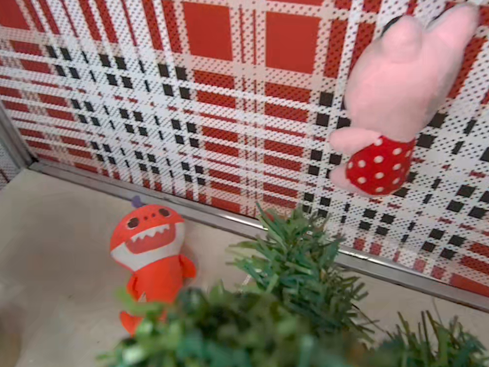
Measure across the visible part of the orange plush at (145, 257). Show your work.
Actual size ≈ 10.1 cm
Opposite edges: (119, 264), (180, 249)
Size in the image = √((180 − 119)² + (264 − 249)²) = 63 px
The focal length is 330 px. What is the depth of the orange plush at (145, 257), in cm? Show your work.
Depth = focal length × actual size / size in the image = 330 × 10.1 / 63 = 52.9 cm
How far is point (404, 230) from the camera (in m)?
0.586
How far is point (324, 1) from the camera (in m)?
0.378
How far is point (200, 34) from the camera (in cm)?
46.4
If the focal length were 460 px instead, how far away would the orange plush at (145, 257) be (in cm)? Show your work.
Depth = focal length × actual size / size in the image = 460 × 10.1 / 63 = 73.7 cm
